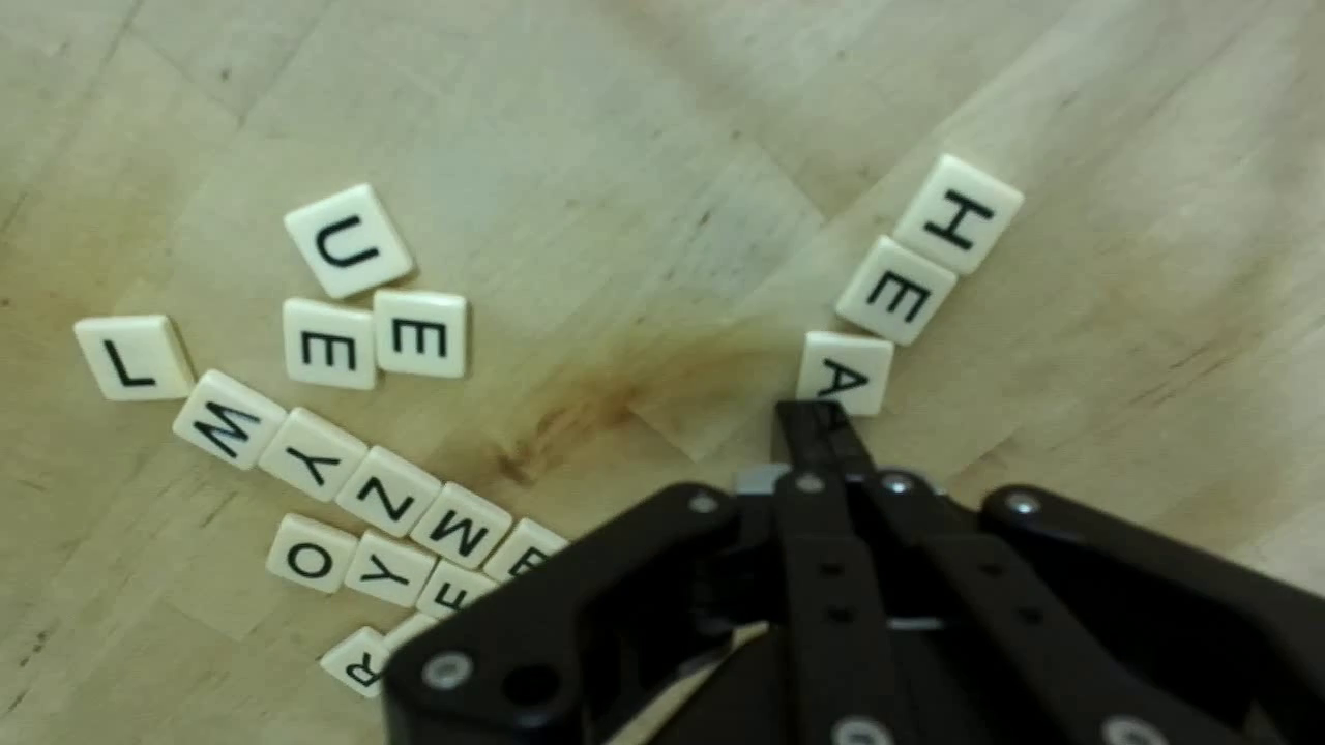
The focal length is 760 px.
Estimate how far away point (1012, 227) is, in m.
0.154
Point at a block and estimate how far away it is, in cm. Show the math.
Position in the image: (343, 231)
Endpoints: (324, 199), (374, 287)
Span in pixels = √((374 − 324)² + (287 − 199)²) = 101 px
True span ≈ 1.9 cm
Distance = focal length × true span / span in pixels = 760 × 1.9 / 101 = 14.3 cm
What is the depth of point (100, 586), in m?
0.199
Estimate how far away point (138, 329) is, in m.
0.160
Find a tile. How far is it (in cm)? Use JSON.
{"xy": [964, 208], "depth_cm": 15.1}
